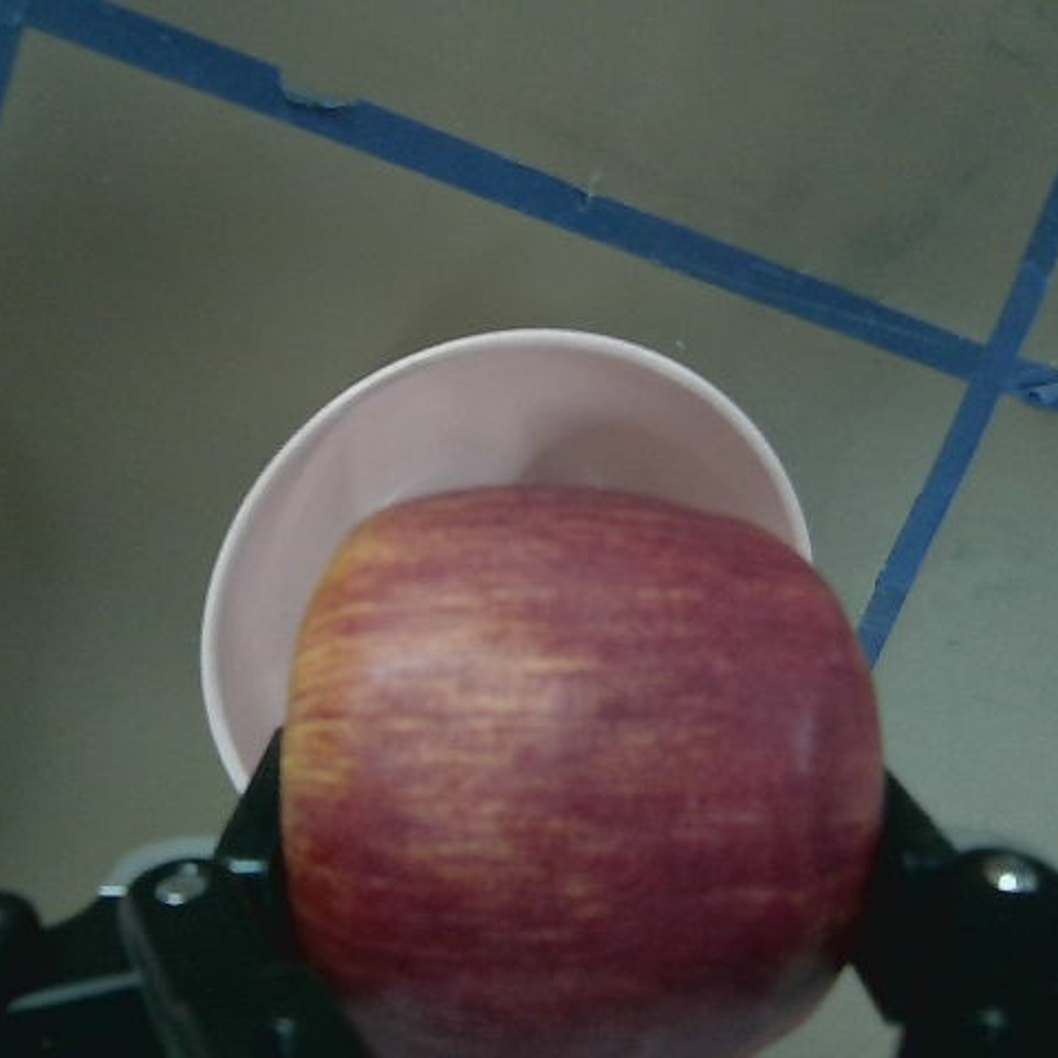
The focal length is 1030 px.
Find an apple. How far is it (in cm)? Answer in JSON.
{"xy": [580, 787], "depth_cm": 12.3}
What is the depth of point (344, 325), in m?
0.226
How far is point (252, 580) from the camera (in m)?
0.190
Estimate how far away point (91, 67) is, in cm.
20.3
